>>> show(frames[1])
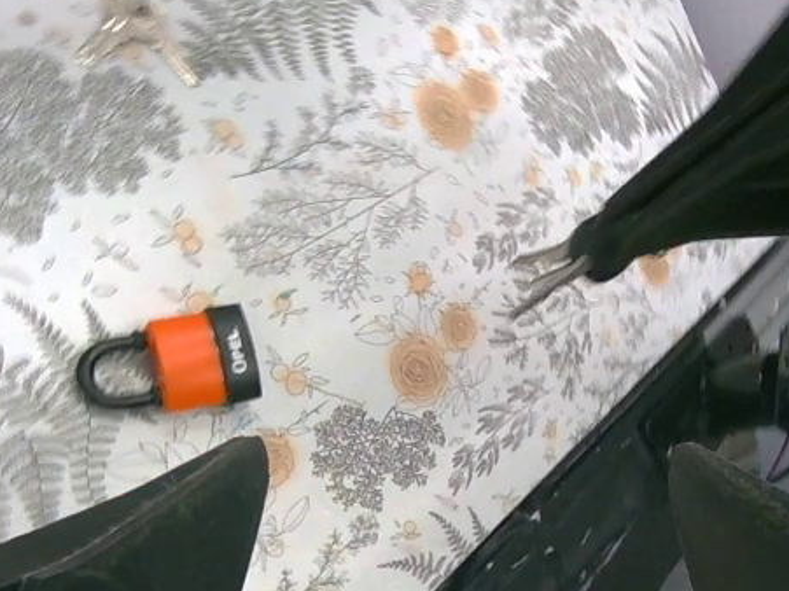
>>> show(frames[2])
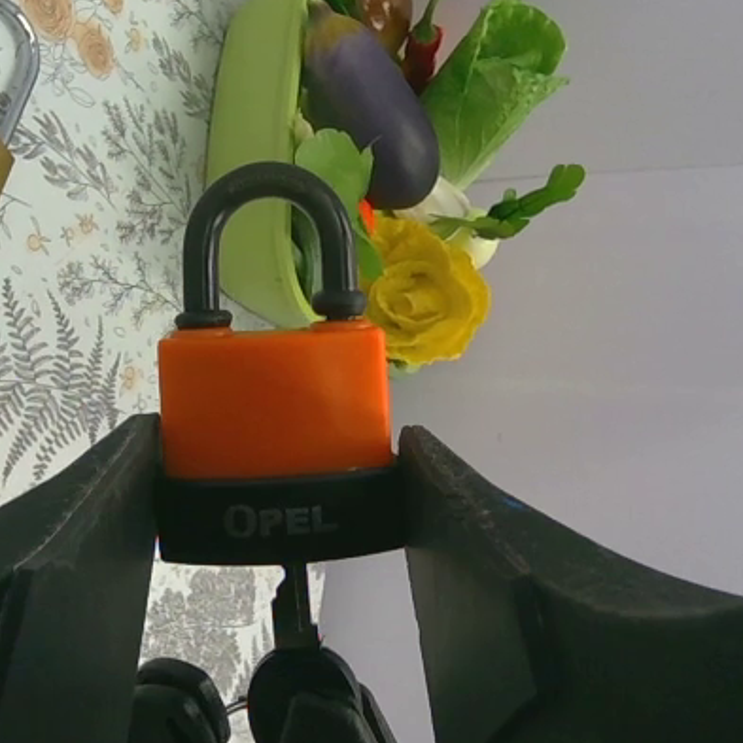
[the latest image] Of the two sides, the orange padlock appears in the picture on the left.
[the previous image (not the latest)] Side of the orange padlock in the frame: left.
